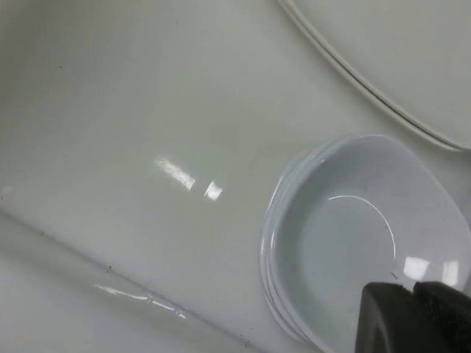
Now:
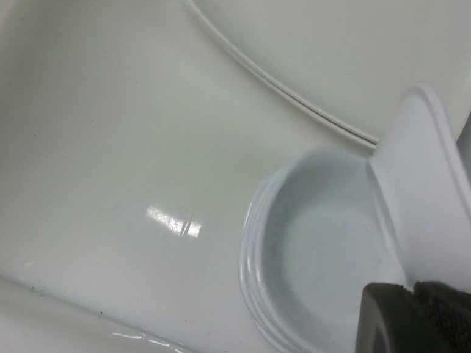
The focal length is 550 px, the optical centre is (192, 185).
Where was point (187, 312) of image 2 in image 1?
[196, 279]
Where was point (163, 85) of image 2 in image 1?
[203, 35]
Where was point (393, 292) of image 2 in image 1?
on the gripper
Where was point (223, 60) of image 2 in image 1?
[270, 17]
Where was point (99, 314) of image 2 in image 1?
[106, 269]
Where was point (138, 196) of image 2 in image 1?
[162, 152]
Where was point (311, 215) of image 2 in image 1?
[339, 197]
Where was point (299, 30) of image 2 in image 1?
out of view
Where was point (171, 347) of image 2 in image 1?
[176, 311]
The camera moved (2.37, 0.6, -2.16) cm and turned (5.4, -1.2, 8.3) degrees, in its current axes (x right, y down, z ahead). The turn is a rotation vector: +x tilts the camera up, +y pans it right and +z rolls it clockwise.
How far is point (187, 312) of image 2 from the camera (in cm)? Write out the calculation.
Same point in image 1: (196, 279)
Lens distortion: small
Corrected for the turn = (196, 279) rotated by (-5.4, 1.2, -8.3) degrees = (225, 331)
Parallax in x = 225 − 187 = 38 px
Pixels from centre = 225 − 192 = 33 px
Depth = (focal length × move right − pixels from centre × move ahead) / parallax = (550 × 2.37 − 33 × (-2.16)) / 38 = (1303.5 − (-71.28)) / 38 = 1374.78 / 38 = 36.2 cm
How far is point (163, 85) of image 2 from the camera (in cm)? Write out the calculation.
Same point in image 1: (203, 35)
Lens distortion: small
Corrected for the turn = (203, 35) rotated by (-5.4, 1.2, -8.3) degrees = (197, 88)
Parallax in x = 197 − 163 = 34 px
Pixels from centre = 197 − 192 = 5 px
Depth = (focal length × move right − pixels from centre × move ahead) / parallax = (550 × 2.37 − 5 × (-2.16)) / 34 = (1303.5 − (-10.8)) / 34 = 1314.3 / 34 = 38.7 cm
